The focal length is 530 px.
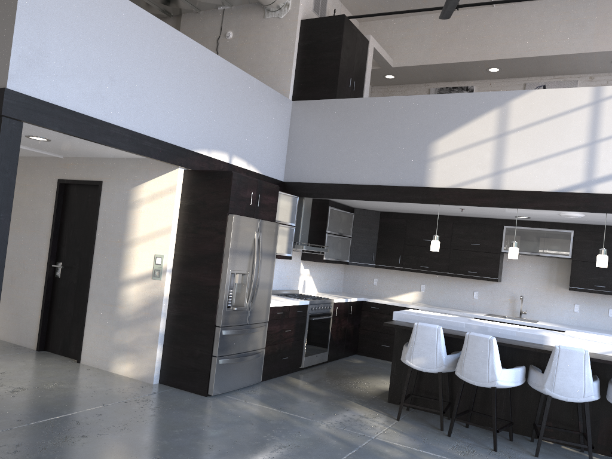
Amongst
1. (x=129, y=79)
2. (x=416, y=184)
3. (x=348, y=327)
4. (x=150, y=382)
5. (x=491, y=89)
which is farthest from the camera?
(x=491, y=89)

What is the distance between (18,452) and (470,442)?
3.50 meters

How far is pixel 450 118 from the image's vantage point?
611 centimetres

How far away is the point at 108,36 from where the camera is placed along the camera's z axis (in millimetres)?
4473

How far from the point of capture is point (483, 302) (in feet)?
26.3

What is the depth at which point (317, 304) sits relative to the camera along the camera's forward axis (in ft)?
22.5

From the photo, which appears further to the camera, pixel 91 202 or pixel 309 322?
pixel 309 322

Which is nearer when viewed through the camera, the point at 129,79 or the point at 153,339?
the point at 129,79

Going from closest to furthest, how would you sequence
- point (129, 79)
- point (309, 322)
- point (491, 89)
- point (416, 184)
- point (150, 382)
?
point (129, 79), point (150, 382), point (416, 184), point (309, 322), point (491, 89)

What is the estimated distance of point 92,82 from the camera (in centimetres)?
437

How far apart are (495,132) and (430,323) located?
7.36 feet

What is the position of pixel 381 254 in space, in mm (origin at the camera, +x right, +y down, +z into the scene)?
(1201, 276, 8489)

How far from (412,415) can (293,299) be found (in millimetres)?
2099

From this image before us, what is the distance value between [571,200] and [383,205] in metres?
2.77

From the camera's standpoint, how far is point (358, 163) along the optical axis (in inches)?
261

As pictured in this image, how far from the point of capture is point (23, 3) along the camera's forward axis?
3.81 m

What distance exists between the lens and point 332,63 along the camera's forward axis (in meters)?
6.96

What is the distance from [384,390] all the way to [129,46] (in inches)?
176

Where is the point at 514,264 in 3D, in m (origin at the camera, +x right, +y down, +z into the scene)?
(3.08, 0.40, 7.84)

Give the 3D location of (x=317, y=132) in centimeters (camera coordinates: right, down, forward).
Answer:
(14, -138, 694)

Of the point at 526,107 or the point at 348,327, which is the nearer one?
the point at 526,107

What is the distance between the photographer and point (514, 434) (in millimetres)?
4978

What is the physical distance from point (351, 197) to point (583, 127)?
2629 mm
